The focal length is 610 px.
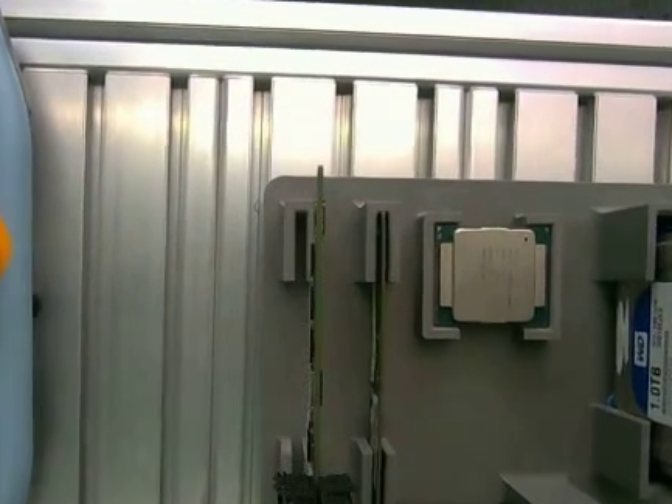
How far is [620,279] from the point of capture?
0.287 meters

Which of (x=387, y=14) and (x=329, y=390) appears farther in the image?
(x=387, y=14)

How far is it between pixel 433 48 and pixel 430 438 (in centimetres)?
19.1

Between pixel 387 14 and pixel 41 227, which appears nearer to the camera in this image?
pixel 41 227

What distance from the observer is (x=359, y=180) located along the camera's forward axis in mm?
296

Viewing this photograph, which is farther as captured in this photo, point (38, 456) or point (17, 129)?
point (38, 456)

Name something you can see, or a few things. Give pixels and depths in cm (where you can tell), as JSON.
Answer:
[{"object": "square silver processor", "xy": [495, 275], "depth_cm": 28.5}, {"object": "ram", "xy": [322, 310]}, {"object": "holder", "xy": [477, 434], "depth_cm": 29.4}]

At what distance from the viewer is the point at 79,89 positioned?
289mm

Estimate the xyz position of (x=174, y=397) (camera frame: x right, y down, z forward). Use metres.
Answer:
(-0.079, 0.071, 0.288)

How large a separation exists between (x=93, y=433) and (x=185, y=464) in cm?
4.7

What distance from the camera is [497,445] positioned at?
11.60 inches

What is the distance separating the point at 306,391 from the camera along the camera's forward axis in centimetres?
28.6

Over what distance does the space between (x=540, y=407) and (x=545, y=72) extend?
164 mm

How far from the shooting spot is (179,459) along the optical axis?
28.6 cm

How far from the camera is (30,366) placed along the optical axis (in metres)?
0.252

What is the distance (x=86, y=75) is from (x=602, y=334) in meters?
0.279

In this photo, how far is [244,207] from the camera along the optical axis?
297 millimetres

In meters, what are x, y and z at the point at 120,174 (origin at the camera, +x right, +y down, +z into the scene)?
(-0.104, -0.037, 0.291)
